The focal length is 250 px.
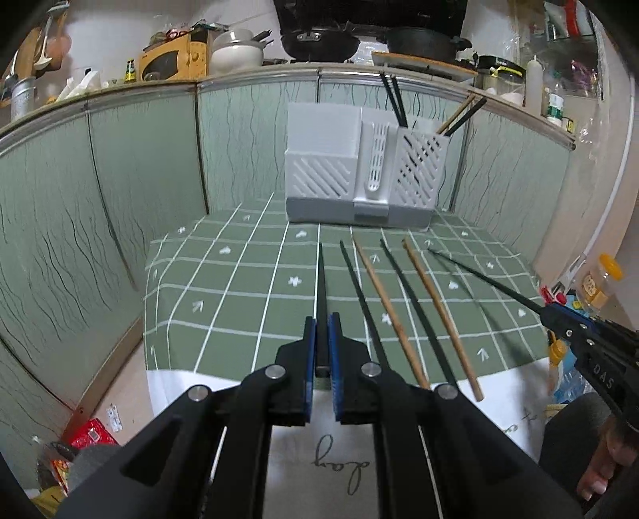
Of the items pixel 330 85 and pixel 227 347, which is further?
pixel 330 85

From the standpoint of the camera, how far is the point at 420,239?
0.357 meters

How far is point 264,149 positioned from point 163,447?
824 mm

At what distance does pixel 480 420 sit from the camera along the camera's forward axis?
0.160 ft

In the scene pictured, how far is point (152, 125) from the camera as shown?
52.1 cm

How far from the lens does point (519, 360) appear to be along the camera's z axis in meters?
0.180

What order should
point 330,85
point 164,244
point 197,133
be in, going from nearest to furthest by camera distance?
point 164,244 < point 330,85 < point 197,133

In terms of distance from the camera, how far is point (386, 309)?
0.780ft

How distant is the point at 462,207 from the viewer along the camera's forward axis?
2.198 feet

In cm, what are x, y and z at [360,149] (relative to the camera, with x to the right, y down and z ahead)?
(5.7, -16.2, 31.6)

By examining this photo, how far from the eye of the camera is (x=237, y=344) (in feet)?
0.652

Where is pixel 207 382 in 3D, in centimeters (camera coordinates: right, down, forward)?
(-8.9, 9.4, 16.5)

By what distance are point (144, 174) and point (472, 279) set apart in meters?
0.830

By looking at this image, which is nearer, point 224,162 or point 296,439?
point 296,439

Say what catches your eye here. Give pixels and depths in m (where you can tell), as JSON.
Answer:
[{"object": "black chopstick", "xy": [321, 288]}, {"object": "green checked cloth", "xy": [239, 288], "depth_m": 0.255}, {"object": "white utensil holder", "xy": [359, 176], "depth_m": 0.339}]

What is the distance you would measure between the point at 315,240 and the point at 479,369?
0.847ft

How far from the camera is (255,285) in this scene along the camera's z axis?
0.853 ft

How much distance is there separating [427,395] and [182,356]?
0.644ft
